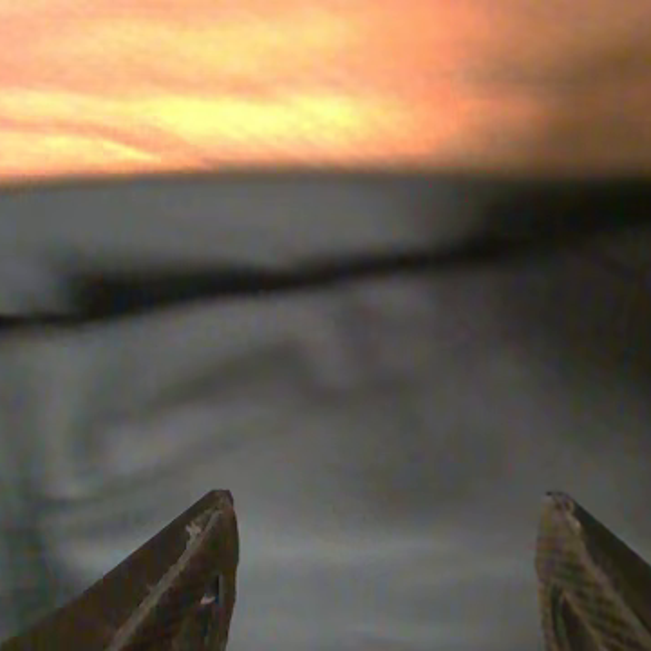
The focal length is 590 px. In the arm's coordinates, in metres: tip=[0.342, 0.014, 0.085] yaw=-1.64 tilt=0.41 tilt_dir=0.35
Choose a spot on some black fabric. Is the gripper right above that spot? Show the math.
Black fabric: at (389, 351)
Going straight down, the gripper lands at: (440, 415)
Error right in the picture ≈ -0.017 m
Error up in the picture ≈ 0.020 m
Picture right, in the arm's axes = (cos(yaw), sin(yaw)) = (cos(-1.64), sin(-1.64)) = (-0.069, -0.998)
Picture up, in the arm's axes = (-sin(yaw), cos(yaw)) = (0.998, -0.069)
Move = error right × picture right + error up × picture up = -0.017 × (-0.069, -0.998) + 0.020 × (0.998, -0.069) = (0.021, 0.016) m
Goal = tip + move = (0.342, 0.014) + (0.021, 0.016) = (0.363, 0.030) m
Length of the move = √(0.021² + 0.016²) = 0.026 m
Lined up (within 0.02 m)? 0.026 ≥ 0.02, so no
